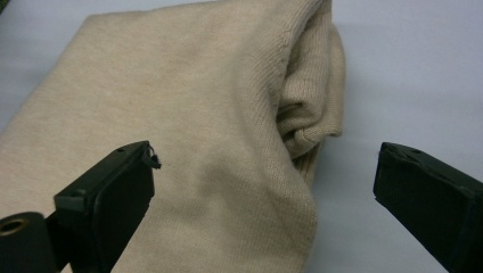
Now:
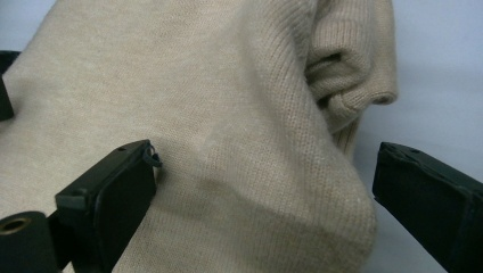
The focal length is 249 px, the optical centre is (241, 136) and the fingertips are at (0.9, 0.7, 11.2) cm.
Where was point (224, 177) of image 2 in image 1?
[217, 187]
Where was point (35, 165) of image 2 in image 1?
[62, 174]
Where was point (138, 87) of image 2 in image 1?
[148, 113]
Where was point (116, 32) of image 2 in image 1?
[131, 66]
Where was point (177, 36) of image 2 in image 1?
[181, 73]
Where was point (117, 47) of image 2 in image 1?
[131, 78]
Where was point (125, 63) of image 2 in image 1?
[138, 92]
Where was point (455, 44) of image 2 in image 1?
[395, 88]
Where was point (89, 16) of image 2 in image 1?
[107, 50]
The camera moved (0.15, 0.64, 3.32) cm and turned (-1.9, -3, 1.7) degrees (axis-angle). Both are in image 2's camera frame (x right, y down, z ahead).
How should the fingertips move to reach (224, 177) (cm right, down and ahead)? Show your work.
Match in image 1: (217, 187)
Lens distortion: small
Without the rotation = (217, 187) rotated by (1.9, 3, -1.7) degrees = (232, 179)
Disparity in x = 232 - 224 = 8 px, too small to triangulate
Estimated depth: about 8.6 cm
Right of the camera = (x - centre x) * depth / focal length = (224 - 241) * 8.6 / 249 = -0.6 cm
Down from the camera = (y - centre y) * depth / focal length = (177 - 136) * 8.6 / 249 = 1.4 cm
From the fingertips = (right, down, depth) - fingertips = (-0.6, 1.4, 8.6) - (0.9, 0.7, 11.2) = (-1.5, 0.7, -2.6) cm
Between the fingers? maybe
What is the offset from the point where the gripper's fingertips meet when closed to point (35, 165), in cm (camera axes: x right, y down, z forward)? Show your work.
Match in image 1: (62, 174)
Lens distortion: small
Without the rotation = (62, 174) rotated by (1.9, 3, -1.7) degrees = (83, 169)
Disparity in x = 83 - 35 = 48 px
Pixels from centre = 83 - 241 = -158 px
Depth = (focal length * move right - pixels from centre * move ahead) / disparity = (249 * 0.15 - (-158) * 3.32) / 48 = (37.35 - (-524.56)) / 48 = 561.91 / 48 = 11.7 cm
Right of the camera = (x - centre x) * depth / focal length = (35 - 241) * 11.7 / 249 = -9.7 cm
Down from the camera = (y - centre y) * depth / focal length = (165 - 136) * 11.7 / 249 = 1.4 cm
From the fingertips = (right, down, depth) - fingertips = (-9.7, 1.4, 11.7) - (0.9, 0.7, 11.2) = (-10.6, 0.7, 0.5) cm
Between the fingers? no
